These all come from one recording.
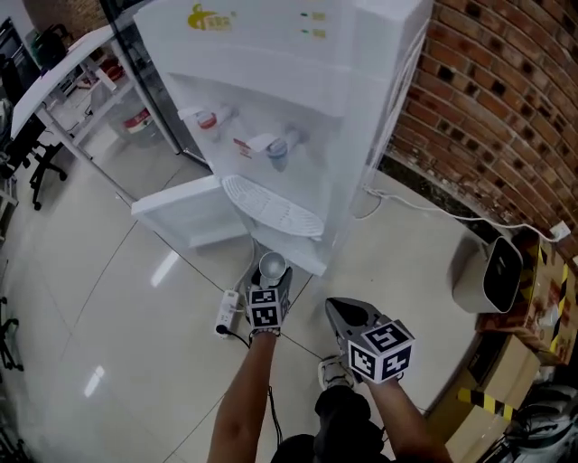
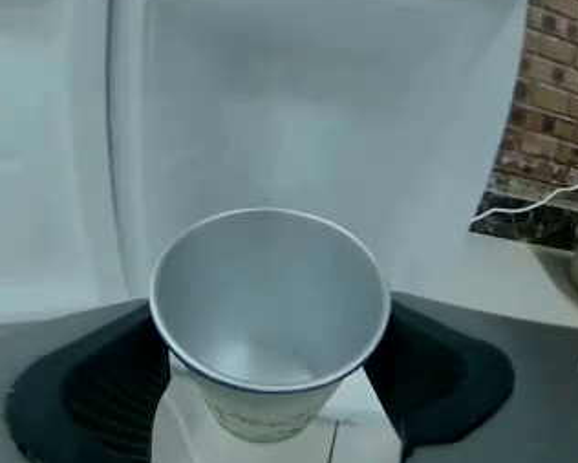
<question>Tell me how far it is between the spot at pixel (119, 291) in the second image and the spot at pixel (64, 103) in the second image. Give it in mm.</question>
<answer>188 mm</answer>
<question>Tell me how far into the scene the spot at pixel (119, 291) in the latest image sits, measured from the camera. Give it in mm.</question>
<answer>254 mm</answer>
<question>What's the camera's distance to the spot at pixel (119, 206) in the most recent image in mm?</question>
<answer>213 mm</answer>
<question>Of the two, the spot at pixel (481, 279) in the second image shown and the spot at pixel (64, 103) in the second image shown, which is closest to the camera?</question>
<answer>the spot at pixel (64, 103) in the second image shown</answer>
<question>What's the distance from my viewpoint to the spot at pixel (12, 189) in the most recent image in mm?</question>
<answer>149 mm</answer>
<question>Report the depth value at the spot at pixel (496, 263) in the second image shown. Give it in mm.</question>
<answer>569 mm</answer>
